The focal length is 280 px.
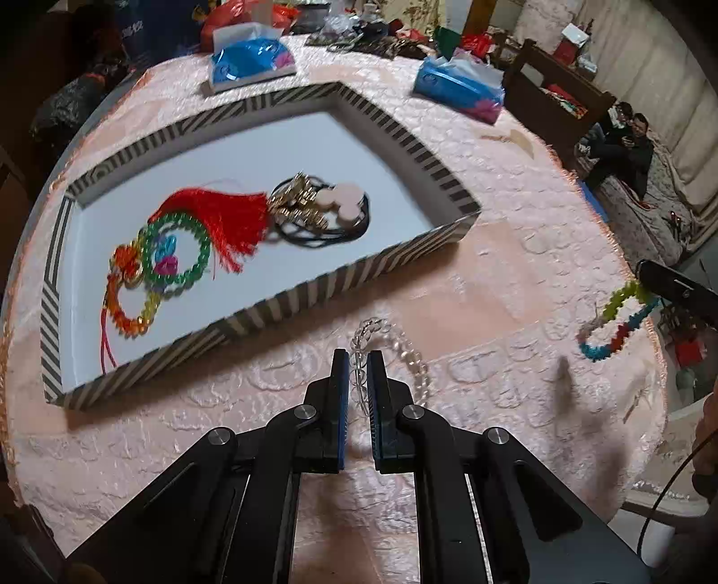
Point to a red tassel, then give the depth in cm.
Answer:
(225, 214), 18.7 cm

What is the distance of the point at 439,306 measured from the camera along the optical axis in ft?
0.589

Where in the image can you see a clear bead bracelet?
(406,348)

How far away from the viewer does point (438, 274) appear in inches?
7.49

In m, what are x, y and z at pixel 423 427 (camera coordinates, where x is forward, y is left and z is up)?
(0.073, -0.020, -0.039)

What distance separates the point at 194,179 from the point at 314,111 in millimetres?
157

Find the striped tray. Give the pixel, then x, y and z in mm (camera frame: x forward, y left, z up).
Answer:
(314,294), at (152, 22, 0)

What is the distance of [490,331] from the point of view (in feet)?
0.577

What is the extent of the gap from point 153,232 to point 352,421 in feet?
0.645

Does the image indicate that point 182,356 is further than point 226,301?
No

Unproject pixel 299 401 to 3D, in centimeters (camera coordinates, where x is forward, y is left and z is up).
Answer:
(14.4, 3.1, -6.0)

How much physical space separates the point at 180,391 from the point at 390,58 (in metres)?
0.643

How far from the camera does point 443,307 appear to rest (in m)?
0.180

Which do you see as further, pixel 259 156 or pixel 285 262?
pixel 259 156

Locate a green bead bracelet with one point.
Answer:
(177, 249)

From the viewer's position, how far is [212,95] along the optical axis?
0.288 meters

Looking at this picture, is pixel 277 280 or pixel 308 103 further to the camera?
pixel 308 103

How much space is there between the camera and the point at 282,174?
21.4 cm

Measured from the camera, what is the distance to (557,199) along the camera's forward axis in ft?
0.871

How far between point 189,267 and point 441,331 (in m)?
0.178

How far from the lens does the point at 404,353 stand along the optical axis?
0.163 metres
